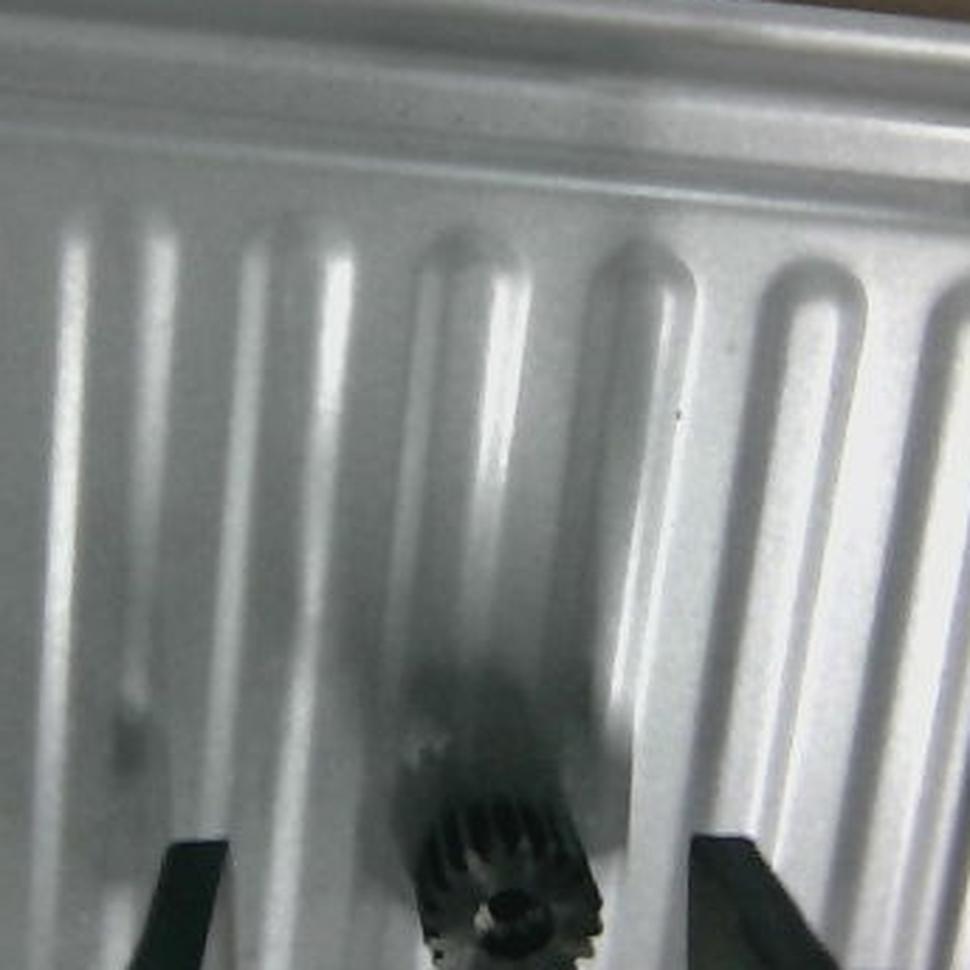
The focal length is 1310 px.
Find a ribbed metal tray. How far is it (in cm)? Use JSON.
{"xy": [69, 387], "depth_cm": 15.1}
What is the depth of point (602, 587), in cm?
15.9
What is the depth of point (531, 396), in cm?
15.4
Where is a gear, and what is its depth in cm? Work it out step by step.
Position in the image: (508, 895)
Endpoints: (424, 925), (587, 871)
Apparent size = √((587 − 424)² + (925 − 871)²) = 172 px
Physical size ≈ 2.0 cm
Depth = focal length × physical size ÷ apparent size = 1310 × 2.0 ÷ 172 = 15.2 cm
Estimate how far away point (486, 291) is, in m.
0.152
